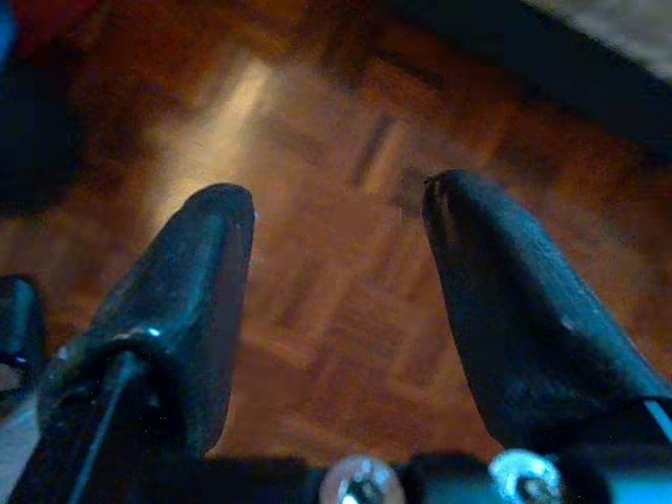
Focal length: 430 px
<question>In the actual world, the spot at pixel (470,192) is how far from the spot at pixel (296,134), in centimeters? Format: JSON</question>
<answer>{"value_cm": 60.4}</answer>
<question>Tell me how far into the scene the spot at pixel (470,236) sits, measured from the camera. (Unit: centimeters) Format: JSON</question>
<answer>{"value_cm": 7.4}</answer>
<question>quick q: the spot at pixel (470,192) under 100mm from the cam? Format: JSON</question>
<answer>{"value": true}</answer>
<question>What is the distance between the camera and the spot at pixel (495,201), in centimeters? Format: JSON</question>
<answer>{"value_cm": 7.5}</answer>
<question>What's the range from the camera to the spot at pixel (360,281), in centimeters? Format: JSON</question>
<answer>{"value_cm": 68.6}</answer>
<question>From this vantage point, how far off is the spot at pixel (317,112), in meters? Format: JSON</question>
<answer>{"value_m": 0.650}</answer>
